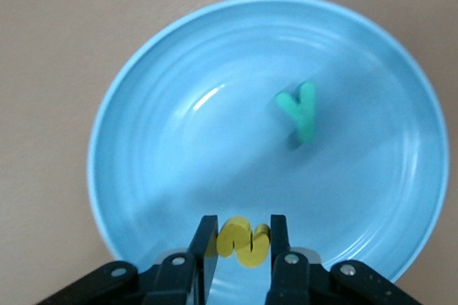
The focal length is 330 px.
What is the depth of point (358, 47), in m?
0.177
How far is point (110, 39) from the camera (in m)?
0.185
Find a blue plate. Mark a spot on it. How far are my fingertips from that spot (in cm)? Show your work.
Where the fingertips would meet: at (242, 234), depth ≈ 16.4 cm
Blue plate: at (185, 157), depth ≈ 19.2 cm
Forward = object depth − fingertip depth = 19.2 − 16.4 = 2.8 cm
Right of the fingertips ≈ -3.6 cm
Down from the fingertips ≈ -3.4 cm
Straight-line distance = √(forward² + right² + down²) = √(2.8² + (-3.6)² + (-3.4)²) = 5.7 cm
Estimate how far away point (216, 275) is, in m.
0.204
